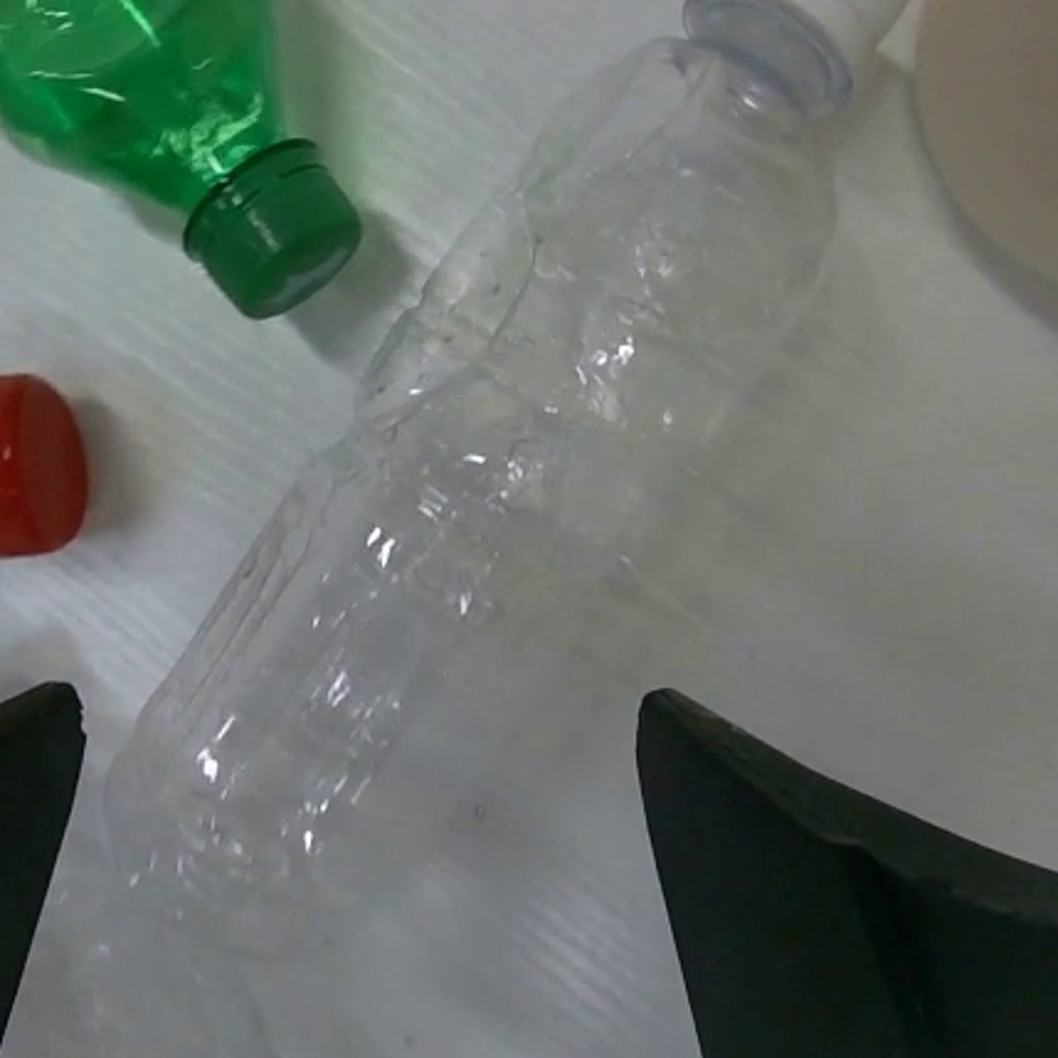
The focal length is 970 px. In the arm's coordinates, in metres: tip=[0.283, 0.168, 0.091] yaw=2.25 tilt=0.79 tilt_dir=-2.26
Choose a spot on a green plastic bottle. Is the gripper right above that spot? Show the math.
Green plastic bottle: pixel (149, 97)
Where the gripper would land: (432, 635)
Offset right in the picture ≈ -0.045 m
Offset up in the picture ≈ 0.104 m
Picture right, in the arm's axes = (cos(yaw), sin(yaw)) = (cos(2.25), sin(2.25)) = (-0.628, 0.778)
Picture up, in the arm's axes = (-sin(yaw), cos(yaw)) = (-0.778, -0.628)
Move = offset right × picture right + offset up × picture up = -0.045 × (-0.628, 0.778) + 0.104 × (-0.778, -0.628) = (-0.053, -0.100) m
Target = tip + move = (0.283, 0.168) + (-0.053, -0.100) = (0.230, 0.068) m
Length of the move = √((-0.053)² + (-0.100)²) = 0.113 m
Lined up (within 0.02 m)? 0.113 ≥ 0.02, so no
